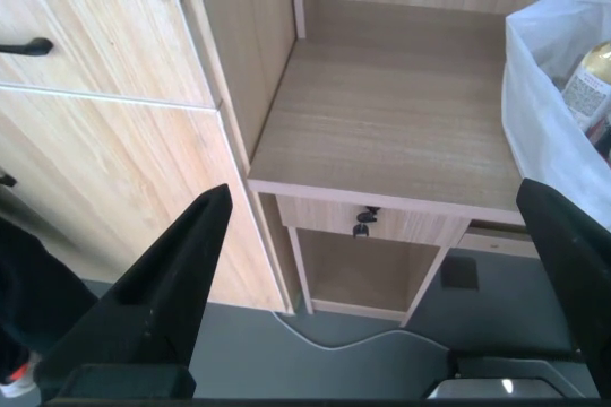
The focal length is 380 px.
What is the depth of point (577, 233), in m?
0.099
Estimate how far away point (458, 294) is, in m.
1.139
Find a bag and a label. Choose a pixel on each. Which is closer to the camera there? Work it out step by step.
Bag: pixel (556, 28), depth ≈ 55.2 cm
Label: pixel (591, 96), depth ≈ 45.2 cm
Depths: 45.2 < 55.2
Answer: label
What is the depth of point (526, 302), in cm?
112.8
